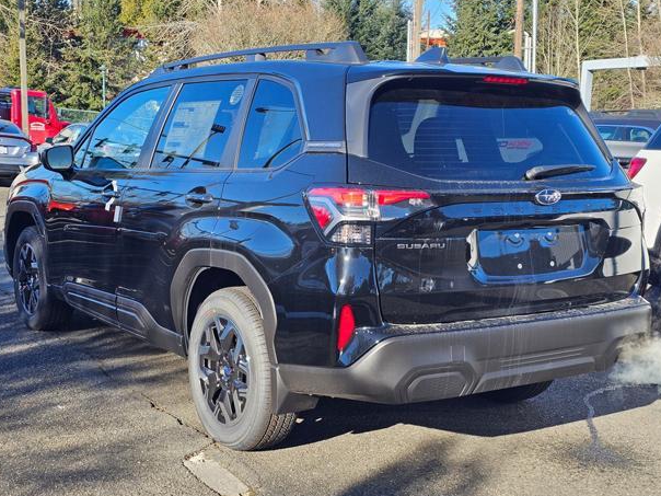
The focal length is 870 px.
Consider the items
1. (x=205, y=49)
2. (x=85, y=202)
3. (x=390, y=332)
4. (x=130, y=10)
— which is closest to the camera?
(x=390, y=332)

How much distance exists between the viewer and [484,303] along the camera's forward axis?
3.76m

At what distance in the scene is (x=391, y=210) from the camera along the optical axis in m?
3.55

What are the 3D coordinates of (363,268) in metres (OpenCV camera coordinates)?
(0.13, 0.08, 3.51)

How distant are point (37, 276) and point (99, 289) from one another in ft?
3.73

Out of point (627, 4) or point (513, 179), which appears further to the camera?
point (627, 4)

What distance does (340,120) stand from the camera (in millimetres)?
3757

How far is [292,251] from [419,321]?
0.61 meters

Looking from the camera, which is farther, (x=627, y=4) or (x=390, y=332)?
(x=627, y=4)

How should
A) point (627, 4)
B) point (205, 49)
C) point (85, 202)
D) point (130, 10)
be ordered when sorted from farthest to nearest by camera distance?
point (130, 10) > point (627, 4) > point (205, 49) > point (85, 202)

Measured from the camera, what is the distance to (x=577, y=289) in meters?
4.05

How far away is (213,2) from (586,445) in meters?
41.0

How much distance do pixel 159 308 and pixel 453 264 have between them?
1.81 m

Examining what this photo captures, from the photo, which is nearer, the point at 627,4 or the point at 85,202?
the point at 85,202

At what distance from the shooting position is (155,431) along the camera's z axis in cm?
451

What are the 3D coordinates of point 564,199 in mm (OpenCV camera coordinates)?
(1064, -219, 3982)

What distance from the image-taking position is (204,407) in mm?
4444

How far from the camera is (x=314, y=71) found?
4.04m

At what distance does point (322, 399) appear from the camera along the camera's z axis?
5.05 meters

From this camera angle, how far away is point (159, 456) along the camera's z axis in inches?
165

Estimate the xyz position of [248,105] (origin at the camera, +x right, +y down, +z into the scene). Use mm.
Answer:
(-408, -711, 4362)

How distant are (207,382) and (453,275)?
58.2 inches

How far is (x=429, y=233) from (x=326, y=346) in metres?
0.63
